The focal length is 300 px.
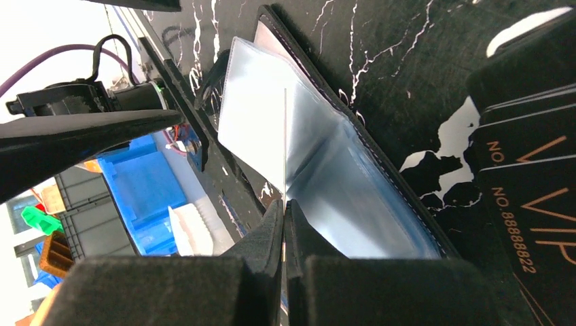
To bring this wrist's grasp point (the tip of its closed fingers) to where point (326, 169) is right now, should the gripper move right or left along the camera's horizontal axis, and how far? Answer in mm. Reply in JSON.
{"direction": "right", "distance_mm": 20}

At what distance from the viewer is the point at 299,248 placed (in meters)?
0.08

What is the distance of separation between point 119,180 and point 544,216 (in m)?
0.61

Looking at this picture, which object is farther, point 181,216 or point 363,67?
point 181,216

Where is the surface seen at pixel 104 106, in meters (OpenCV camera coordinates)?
(-0.205, -0.066, 0.324)

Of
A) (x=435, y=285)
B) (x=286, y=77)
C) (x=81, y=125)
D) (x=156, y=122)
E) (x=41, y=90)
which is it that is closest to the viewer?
(x=435, y=285)

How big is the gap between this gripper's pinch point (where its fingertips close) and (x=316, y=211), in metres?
0.02

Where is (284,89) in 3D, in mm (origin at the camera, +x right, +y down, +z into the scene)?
(-2, -39, 149)

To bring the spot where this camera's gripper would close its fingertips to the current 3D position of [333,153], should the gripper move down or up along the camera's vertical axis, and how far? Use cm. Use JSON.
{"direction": "up", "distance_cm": 2.5}

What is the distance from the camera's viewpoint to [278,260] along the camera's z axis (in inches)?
2.89

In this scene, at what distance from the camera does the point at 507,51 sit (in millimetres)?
70

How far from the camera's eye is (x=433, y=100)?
3.90 inches

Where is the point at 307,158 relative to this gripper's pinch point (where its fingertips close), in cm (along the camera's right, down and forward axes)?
(1.2, -2.3, 0.3)

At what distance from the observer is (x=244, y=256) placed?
7.7 centimetres

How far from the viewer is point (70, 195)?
211.5 cm

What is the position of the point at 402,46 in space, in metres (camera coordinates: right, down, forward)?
(0.039, -0.041, 0.101)

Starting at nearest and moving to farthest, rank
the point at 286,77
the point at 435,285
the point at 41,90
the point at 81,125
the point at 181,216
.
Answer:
the point at 435,285, the point at 81,125, the point at 286,77, the point at 41,90, the point at 181,216

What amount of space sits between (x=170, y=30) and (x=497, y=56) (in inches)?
11.74

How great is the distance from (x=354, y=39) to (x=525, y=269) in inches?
3.72

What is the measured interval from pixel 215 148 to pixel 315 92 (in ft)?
0.70

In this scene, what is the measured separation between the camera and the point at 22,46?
1.700ft

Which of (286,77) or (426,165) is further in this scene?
(286,77)

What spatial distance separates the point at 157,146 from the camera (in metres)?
0.61

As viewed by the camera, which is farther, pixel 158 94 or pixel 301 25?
pixel 158 94

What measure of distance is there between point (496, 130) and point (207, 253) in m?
0.52

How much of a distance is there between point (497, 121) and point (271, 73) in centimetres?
10.7

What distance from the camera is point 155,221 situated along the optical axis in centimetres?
54.7
